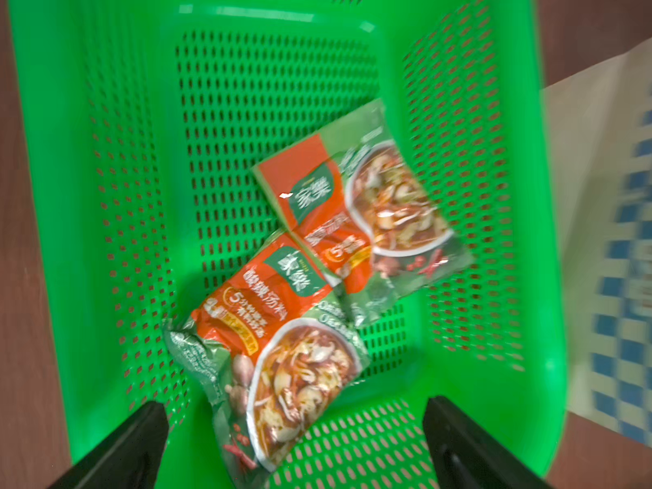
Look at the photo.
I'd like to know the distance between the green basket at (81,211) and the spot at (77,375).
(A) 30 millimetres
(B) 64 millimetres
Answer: (B) 64 millimetres
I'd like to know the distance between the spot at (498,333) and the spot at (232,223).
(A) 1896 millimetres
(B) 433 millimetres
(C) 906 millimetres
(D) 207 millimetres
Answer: (D) 207 millimetres
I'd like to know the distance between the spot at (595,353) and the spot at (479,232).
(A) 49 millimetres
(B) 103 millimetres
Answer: (B) 103 millimetres
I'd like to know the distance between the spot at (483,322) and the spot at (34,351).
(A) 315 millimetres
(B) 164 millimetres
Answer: (A) 315 millimetres
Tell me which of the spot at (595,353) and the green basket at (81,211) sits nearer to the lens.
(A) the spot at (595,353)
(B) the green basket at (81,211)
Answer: (B) the green basket at (81,211)
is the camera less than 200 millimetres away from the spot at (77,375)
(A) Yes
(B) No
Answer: (A) Yes
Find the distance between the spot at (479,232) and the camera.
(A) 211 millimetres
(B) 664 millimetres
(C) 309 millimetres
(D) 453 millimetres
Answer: (A) 211 millimetres
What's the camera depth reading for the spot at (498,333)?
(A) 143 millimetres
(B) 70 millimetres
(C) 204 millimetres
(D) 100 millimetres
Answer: (C) 204 millimetres
